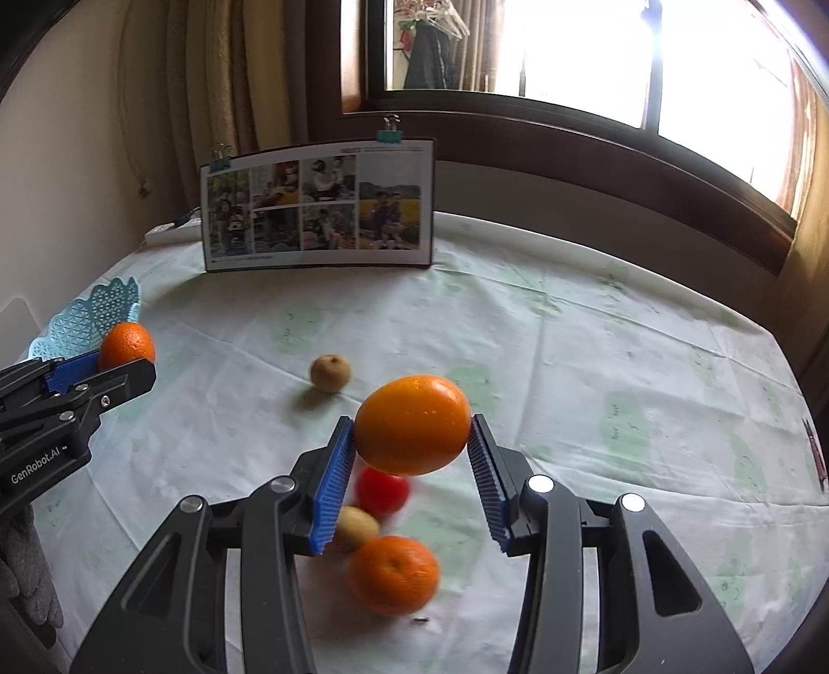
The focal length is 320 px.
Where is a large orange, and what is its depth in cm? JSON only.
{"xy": [413, 424], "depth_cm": 10.2}
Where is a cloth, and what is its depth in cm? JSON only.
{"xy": [623, 380], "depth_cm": 21.8}
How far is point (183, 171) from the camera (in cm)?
63.5
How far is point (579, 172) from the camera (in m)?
0.52
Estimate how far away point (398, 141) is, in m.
0.29
